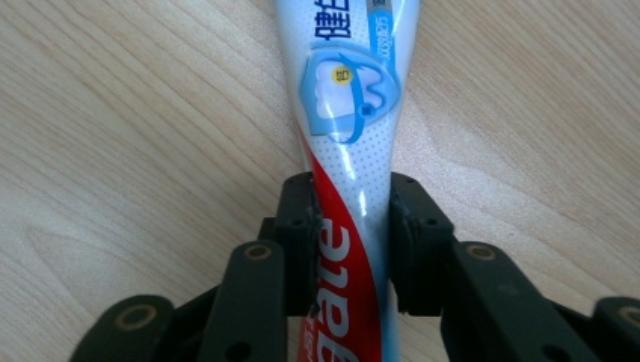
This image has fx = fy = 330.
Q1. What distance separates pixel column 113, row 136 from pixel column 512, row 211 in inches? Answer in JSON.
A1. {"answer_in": 6.2}

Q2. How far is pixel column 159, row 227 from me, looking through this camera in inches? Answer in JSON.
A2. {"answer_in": 5.0}

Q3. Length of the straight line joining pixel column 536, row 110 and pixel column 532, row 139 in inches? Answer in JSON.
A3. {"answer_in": 0.5}

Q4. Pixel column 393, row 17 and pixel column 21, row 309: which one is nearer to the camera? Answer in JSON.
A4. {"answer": "pixel column 393, row 17"}

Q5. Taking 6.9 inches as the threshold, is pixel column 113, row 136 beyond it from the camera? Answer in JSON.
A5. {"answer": false}

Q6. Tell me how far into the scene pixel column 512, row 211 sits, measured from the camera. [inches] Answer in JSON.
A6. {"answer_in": 5.1}

